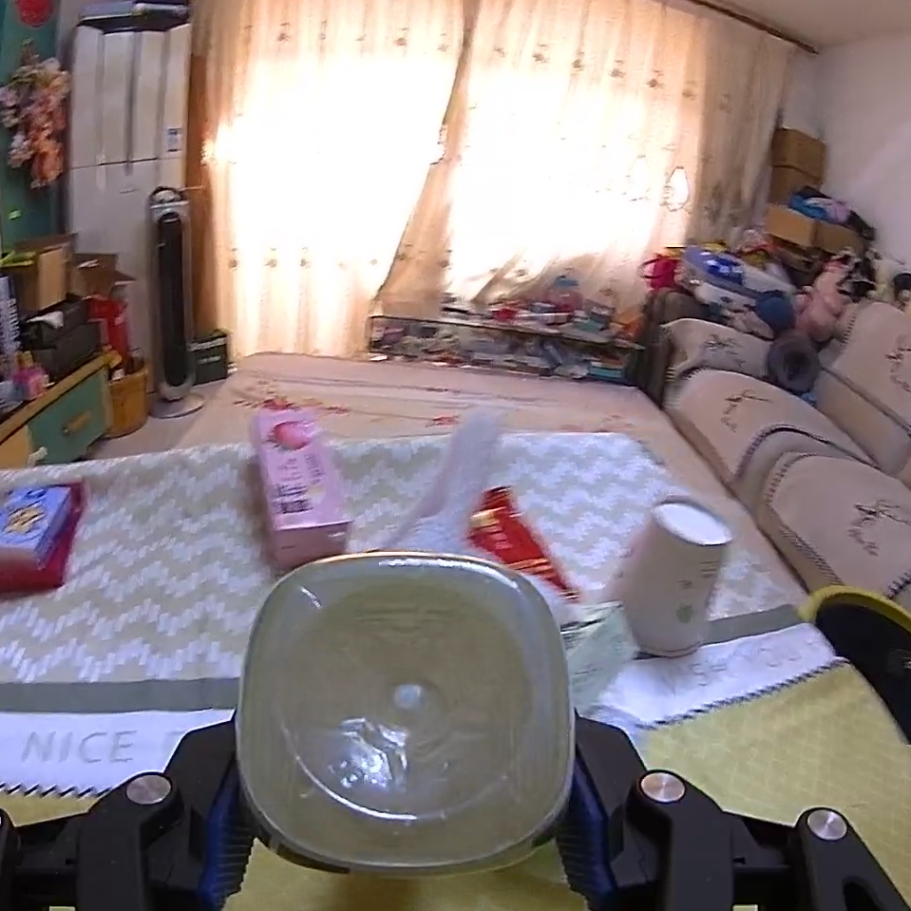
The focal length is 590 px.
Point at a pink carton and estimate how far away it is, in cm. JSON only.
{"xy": [295, 489], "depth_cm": 40.8}
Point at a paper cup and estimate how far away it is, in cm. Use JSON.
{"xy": [678, 586], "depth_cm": 34.4}
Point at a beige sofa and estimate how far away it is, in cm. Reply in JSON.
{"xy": [877, 440], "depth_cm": 149.5}
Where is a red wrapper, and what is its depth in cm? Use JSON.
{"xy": [509, 541], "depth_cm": 36.4}
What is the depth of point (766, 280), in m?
2.007
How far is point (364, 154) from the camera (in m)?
2.322
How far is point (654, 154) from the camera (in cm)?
222.6
